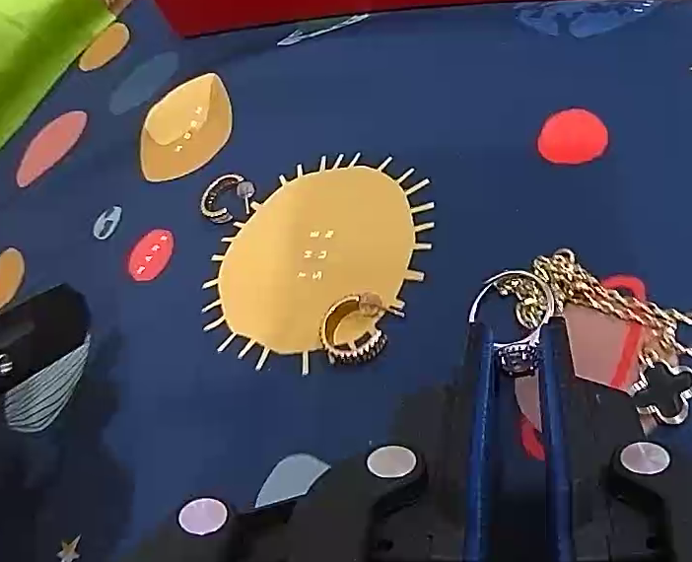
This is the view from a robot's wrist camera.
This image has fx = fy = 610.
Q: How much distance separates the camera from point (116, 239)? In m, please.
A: 0.217 m.
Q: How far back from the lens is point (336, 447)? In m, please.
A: Roughly 0.139 m.
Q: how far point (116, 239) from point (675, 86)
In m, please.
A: Roughly 0.195 m.
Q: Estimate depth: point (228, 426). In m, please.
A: About 0.155 m.
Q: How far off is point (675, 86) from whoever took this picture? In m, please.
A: Close to 0.143 m.
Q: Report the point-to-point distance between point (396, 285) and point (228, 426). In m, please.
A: Looks like 0.058 m.
